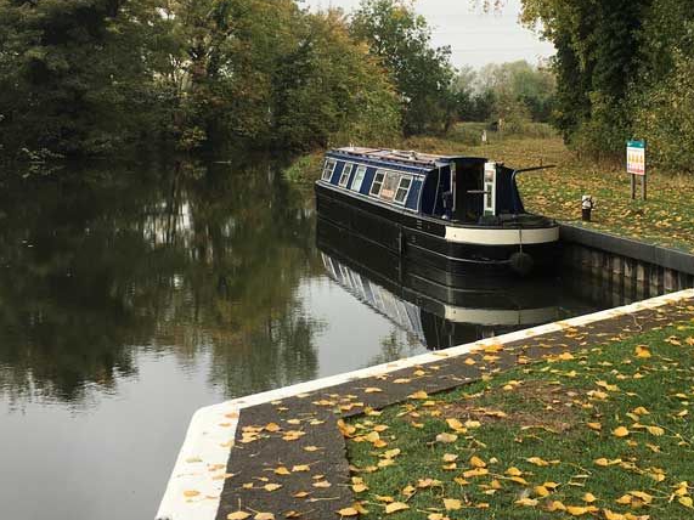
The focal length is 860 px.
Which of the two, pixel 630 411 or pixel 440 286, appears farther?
pixel 440 286

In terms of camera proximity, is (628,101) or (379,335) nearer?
(379,335)

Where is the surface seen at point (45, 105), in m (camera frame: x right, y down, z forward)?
(-12.39, -6.42, 36.13)

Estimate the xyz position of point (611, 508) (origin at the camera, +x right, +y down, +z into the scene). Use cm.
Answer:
(122, 114, 393)

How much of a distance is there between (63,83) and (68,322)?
85.8 feet

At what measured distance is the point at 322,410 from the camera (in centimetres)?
550

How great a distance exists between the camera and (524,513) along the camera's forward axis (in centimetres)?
389

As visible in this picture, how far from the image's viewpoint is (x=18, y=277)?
13947 mm

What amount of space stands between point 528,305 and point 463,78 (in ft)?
157

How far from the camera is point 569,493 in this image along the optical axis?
4.08 m

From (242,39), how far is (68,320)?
29974mm

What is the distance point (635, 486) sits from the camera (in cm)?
416

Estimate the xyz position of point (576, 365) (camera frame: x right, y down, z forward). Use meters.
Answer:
(1.67, 0.76, 6.18)

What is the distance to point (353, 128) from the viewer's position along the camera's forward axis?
3417cm

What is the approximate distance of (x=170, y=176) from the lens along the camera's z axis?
32383 mm

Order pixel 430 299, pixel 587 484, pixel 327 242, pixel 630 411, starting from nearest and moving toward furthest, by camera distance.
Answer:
pixel 587 484, pixel 630 411, pixel 430 299, pixel 327 242

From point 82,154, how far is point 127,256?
24612mm

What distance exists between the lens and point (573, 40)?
2460cm

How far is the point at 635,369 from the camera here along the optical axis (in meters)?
6.01

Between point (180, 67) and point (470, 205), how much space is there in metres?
28.6

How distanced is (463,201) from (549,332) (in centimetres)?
709

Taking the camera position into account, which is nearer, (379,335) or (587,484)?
(587,484)

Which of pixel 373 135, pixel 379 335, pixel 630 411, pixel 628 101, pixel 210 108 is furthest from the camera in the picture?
pixel 210 108
